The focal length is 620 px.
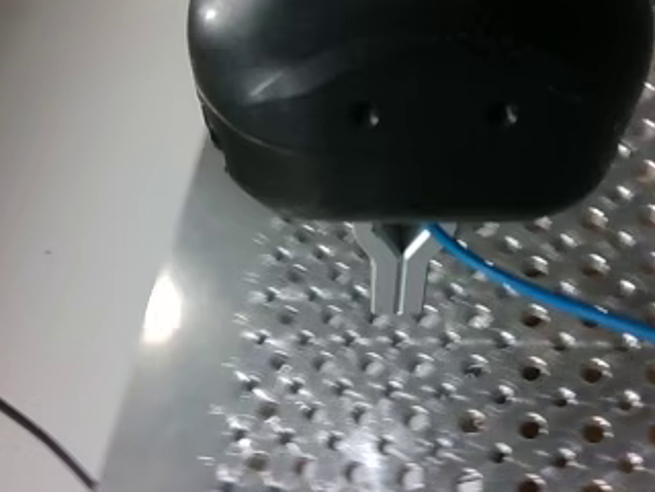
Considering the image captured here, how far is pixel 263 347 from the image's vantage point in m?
0.260

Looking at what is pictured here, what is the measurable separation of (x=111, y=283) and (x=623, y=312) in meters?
0.230

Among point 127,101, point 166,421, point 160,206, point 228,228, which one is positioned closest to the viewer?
point 166,421

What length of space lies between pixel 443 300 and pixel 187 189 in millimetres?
150

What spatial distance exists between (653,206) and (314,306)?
0.137 meters

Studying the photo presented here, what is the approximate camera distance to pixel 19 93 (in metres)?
0.427

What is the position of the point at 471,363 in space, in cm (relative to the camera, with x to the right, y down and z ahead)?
(5.3, 4.3, 22.6)

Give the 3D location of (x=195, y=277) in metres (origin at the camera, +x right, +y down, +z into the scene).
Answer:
(-0.061, 0.015, 0.292)

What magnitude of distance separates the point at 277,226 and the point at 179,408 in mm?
90

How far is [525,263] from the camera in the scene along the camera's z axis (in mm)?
235

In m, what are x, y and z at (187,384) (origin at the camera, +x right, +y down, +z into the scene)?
(-0.059, 0.058, 0.265)

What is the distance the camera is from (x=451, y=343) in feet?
0.769

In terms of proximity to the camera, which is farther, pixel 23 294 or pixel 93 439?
pixel 23 294

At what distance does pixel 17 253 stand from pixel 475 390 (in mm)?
260

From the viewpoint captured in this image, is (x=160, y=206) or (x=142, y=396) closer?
(x=142, y=396)

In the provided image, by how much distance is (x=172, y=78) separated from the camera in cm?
37.7

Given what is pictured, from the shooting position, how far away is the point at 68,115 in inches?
15.52

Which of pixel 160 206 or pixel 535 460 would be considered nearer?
pixel 535 460

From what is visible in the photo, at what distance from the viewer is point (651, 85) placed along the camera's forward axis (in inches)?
9.93

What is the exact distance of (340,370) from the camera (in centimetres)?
24.3

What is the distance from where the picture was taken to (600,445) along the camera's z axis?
0.196 meters

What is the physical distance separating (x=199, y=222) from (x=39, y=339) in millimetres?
96

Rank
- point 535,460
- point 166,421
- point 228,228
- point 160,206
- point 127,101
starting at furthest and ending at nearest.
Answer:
point 127,101 > point 160,206 > point 228,228 > point 166,421 > point 535,460
